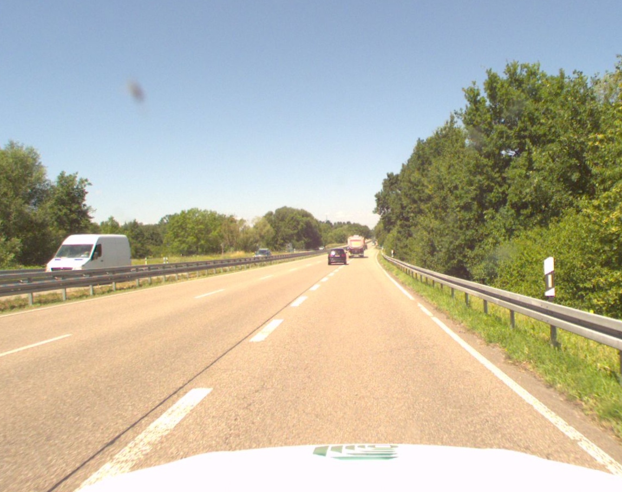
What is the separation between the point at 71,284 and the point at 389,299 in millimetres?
11825

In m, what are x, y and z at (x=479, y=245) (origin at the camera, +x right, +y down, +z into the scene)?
(7.14, -0.03, 21.40)

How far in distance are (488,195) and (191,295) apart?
39.8 feet

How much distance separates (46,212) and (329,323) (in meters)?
46.5

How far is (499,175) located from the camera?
882 inches

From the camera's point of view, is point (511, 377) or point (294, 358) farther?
point (294, 358)

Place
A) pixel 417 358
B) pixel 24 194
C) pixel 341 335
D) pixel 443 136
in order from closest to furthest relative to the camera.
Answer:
1. pixel 417 358
2. pixel 341 335
3. pixel 443 136
4. pixel 24 194

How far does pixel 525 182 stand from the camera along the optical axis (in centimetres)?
1673

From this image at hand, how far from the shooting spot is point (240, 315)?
506 inches

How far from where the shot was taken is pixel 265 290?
68.5ft

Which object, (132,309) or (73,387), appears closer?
(73,387)

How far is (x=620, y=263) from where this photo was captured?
30.9 feet

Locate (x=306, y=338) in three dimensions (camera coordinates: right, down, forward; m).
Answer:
(-0.03, 1.62, 9.34)

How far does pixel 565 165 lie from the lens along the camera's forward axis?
52.2ft

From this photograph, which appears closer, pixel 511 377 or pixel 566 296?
pixel 511 377

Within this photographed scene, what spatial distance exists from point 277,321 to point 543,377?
22.5ft

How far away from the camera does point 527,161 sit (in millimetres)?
18651

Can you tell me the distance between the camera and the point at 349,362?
7.11 m

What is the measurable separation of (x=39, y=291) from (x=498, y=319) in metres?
14.8

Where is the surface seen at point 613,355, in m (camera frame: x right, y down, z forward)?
(4.10, 1.45, 6.77)

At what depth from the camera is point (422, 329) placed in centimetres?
1003

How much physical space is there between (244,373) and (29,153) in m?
53.8

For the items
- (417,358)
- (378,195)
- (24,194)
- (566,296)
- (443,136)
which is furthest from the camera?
(378,195)
